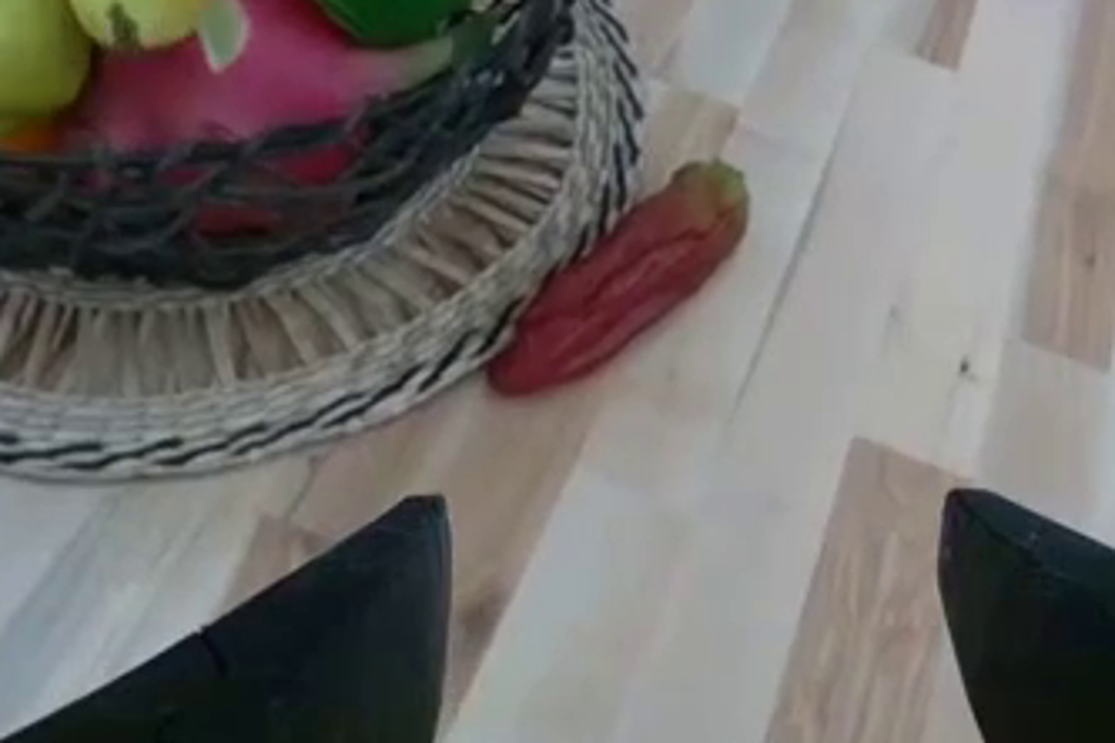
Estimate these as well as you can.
Query: With x counting up from the image's left edge, would assigning the orange-red pepper @ [621, 289]'s x to the green rind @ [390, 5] by mistake give an x that is too large or too small?
Result: too large
Query: Suppose a light puff of air blows the orange-red pepper @ [621, 289] slightly toward the camera's right. Do the orange-red pepper @ [621, 289] and the green rind end up closer together or further apart?
Result: further apart
Query: Cropping slivers off the image's lower edge, which object is lost sooner, the orange-red pepper @ [621, 289] or the green rind?
Result: the orange-red pepper
